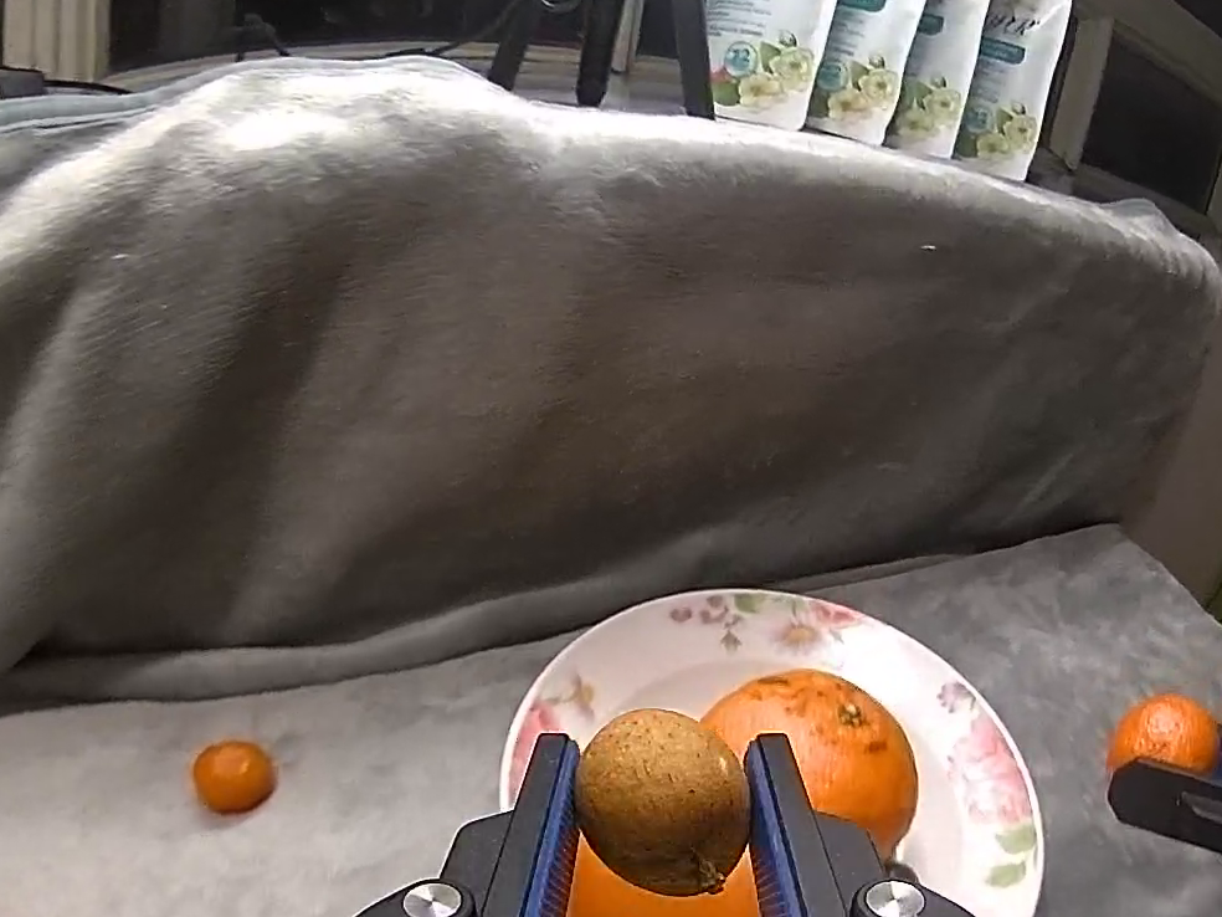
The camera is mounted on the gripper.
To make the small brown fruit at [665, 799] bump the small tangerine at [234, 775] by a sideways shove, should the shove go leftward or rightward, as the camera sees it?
Leftward.
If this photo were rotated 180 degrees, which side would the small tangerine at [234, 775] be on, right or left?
Right.
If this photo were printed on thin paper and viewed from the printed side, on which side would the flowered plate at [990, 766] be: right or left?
Right.
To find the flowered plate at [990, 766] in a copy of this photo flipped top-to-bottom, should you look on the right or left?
Right.
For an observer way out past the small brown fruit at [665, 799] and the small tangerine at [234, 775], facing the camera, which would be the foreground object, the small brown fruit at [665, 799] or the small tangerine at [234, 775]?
The small tangerine.
